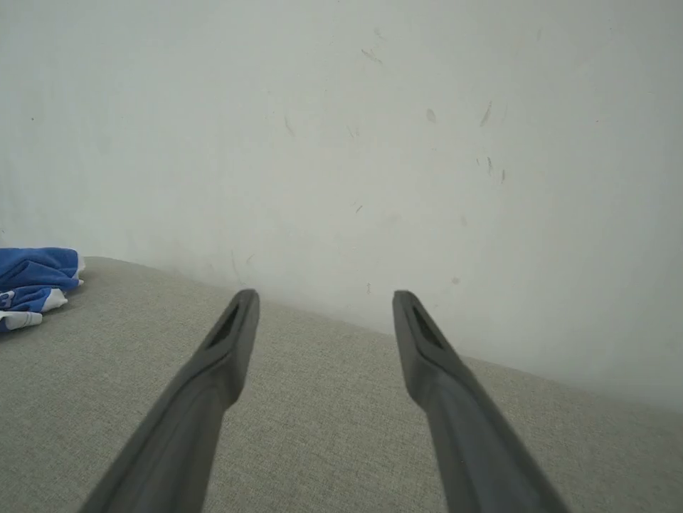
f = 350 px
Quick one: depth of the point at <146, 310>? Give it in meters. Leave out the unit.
0.434

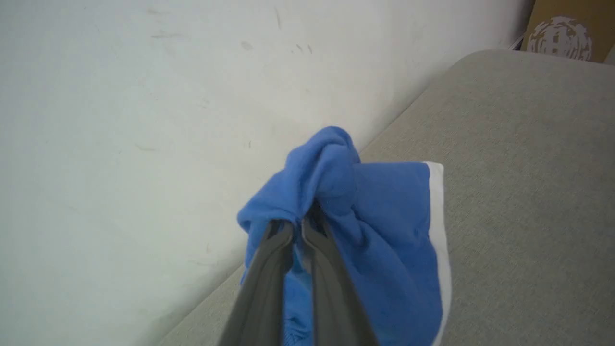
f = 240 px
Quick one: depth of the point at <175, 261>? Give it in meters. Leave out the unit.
0.457

